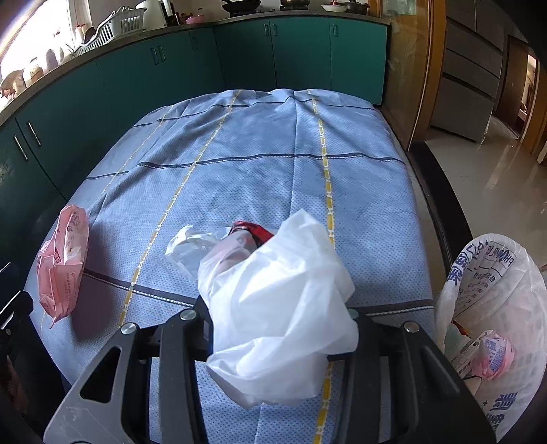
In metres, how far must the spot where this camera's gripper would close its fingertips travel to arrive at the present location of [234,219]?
0.07

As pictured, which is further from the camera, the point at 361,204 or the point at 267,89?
the point at 267,89

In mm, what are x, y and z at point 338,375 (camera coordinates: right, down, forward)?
(41, 93, 97)

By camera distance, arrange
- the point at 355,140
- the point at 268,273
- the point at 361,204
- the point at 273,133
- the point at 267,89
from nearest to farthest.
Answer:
1. the point at 268,273
2. the point at 361,204
3. the point at 355,140
4. the point at 273,133
5. the point at 267,89

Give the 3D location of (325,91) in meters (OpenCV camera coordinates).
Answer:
(0.110, -0.263, 0.355)

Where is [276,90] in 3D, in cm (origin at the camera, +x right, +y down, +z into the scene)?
(1.2, -26.9, 37.4)

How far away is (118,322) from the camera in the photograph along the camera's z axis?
0.409 feet

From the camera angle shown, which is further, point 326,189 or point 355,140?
point 355,140

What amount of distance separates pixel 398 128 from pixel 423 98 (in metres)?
0.38

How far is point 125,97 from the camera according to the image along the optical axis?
1.941 ft

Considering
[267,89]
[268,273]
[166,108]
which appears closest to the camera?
[268,273]

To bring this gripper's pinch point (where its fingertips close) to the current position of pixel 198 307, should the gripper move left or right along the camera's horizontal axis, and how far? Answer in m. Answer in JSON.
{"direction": "left", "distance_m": 0.034}

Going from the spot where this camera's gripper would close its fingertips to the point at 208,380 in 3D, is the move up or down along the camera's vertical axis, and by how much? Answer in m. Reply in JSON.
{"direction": "down", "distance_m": 0.064}

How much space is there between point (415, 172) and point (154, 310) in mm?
1197

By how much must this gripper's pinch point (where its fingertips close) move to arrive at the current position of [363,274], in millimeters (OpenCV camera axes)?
(64, 1, 6)

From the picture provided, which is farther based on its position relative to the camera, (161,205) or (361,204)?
(161,205)

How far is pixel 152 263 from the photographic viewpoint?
0.16 metres

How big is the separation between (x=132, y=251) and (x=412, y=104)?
136.1cm

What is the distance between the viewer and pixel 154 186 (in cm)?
22.8

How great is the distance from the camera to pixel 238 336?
0.210ft

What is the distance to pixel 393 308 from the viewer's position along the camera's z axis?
4.57 inches

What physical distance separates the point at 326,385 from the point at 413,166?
118.1cm

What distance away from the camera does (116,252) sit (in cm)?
17.1

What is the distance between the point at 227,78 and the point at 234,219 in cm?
169.9

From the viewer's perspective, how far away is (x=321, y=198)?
183 millimetres

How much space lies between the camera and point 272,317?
0.06m

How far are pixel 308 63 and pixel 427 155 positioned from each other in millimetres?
1051
